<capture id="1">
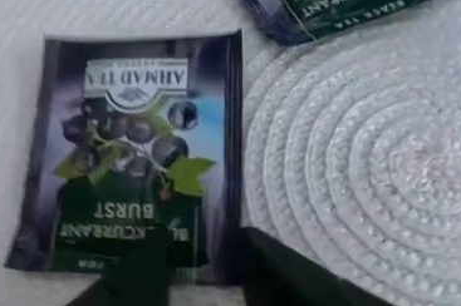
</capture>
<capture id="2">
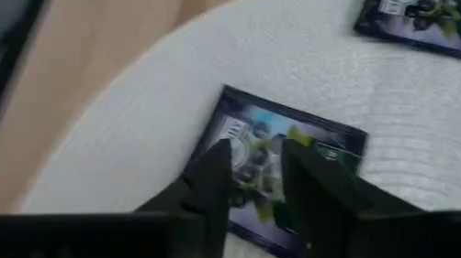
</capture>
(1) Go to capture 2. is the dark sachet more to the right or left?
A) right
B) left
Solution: A)
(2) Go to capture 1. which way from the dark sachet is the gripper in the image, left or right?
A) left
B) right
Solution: B)
